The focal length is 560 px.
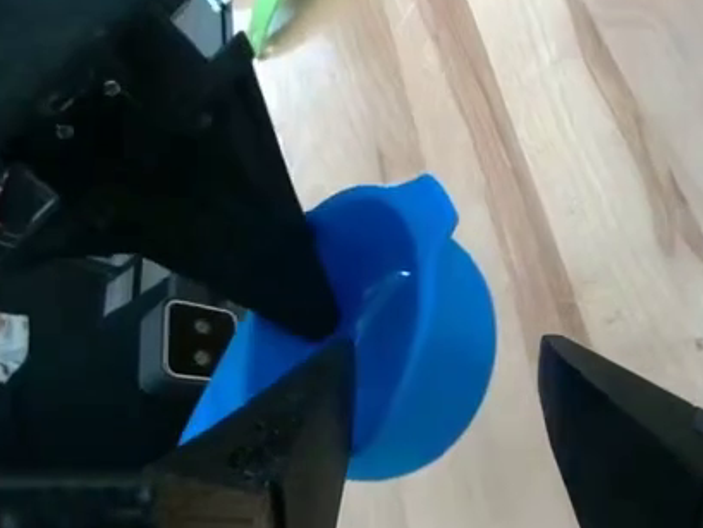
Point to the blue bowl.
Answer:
[415, 355]

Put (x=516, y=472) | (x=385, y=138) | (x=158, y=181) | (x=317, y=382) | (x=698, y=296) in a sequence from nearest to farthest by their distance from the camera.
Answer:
(x=317, y=382), (x=158, y=181), (x=698, y=296), (x=516, y=472), (x=385, y=138)

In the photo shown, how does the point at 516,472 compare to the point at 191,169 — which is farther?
the point at 516,472

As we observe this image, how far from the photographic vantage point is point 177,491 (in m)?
0.04

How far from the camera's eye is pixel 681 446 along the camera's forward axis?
0.06 metres

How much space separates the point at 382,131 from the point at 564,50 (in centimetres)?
10.1

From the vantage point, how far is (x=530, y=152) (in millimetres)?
229

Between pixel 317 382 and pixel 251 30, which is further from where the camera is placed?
pixel 251 30

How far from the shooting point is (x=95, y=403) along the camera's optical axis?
610 millimetres

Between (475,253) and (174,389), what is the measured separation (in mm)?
164

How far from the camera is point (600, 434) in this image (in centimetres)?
7.7

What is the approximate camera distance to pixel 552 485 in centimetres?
18.6

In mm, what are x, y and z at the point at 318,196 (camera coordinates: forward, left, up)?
(317, 18, 38)

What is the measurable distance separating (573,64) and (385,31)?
0.417 feet

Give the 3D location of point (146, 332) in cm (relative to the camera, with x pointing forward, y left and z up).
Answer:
(29.5, 10.5, -3.6)

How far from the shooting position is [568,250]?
0.675ft

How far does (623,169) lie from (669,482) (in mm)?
164

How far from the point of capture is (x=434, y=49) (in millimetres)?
286
